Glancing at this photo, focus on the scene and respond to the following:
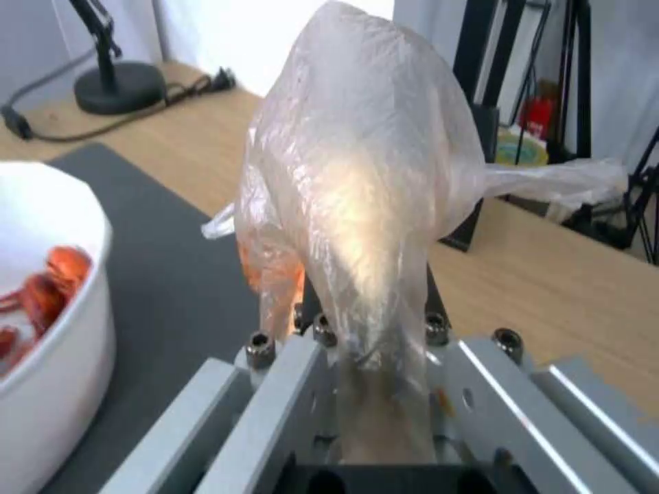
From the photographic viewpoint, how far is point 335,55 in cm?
11.8

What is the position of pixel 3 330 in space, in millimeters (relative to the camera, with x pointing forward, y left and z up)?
(277, 274, -51)

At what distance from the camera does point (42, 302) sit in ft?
0.91

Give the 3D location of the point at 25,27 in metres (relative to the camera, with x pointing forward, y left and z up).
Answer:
(0.818, 0.757, 0.410)

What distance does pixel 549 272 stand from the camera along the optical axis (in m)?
0.40

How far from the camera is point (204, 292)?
343mm

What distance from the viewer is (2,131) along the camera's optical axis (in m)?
0.52

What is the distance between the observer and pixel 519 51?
1.38 metres

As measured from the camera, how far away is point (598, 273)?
402mm

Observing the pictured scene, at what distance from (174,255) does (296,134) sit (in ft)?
1.01

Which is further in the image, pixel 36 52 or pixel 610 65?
pixel 610 65

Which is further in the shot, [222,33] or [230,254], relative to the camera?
[222,33]

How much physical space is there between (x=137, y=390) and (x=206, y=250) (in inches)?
5.47

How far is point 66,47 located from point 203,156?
739 millimetres

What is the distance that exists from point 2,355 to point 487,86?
3.814ft

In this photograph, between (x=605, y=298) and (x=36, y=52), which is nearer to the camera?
(x=605, y=298)

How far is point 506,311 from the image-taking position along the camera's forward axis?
13.91 inches
